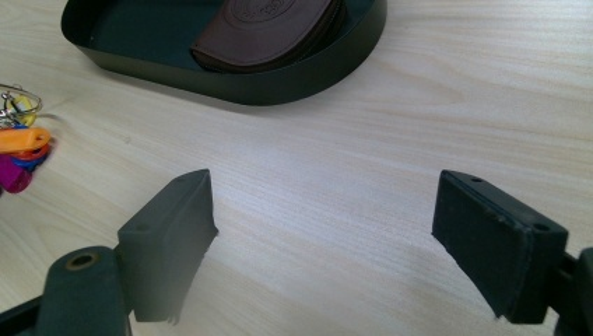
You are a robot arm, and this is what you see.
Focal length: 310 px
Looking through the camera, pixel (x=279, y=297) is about 146 millimeters away.
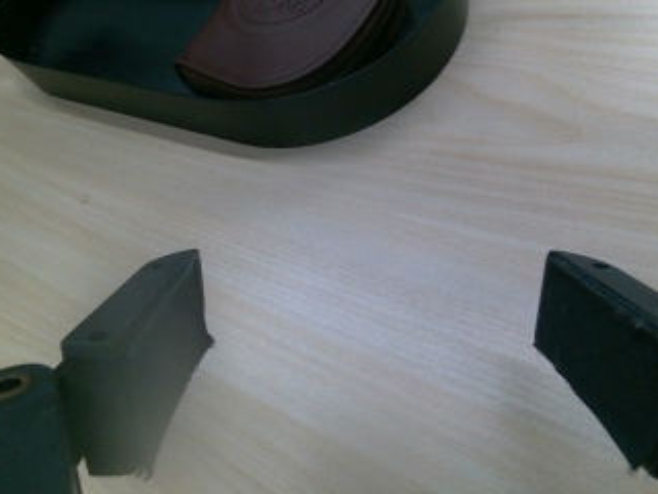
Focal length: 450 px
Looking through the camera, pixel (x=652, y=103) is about 160 millimeters away.
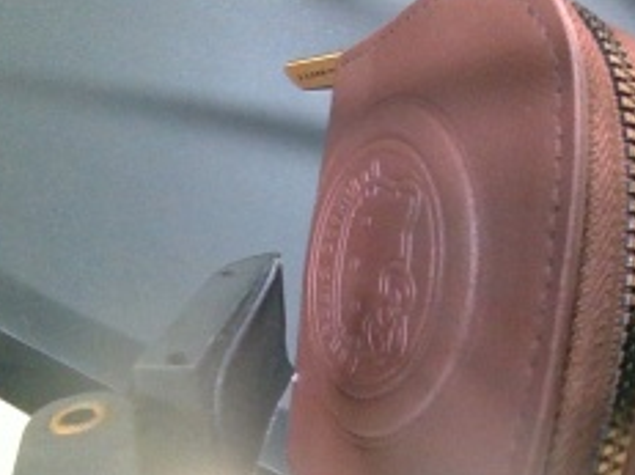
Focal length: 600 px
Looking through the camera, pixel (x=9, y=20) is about 227 millimeters away.
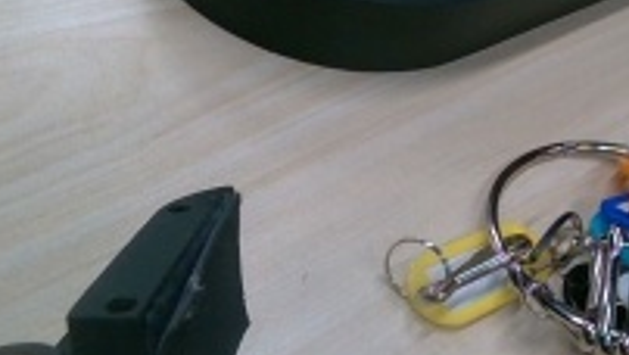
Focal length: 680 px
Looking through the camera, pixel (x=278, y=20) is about 212 millimeters away.
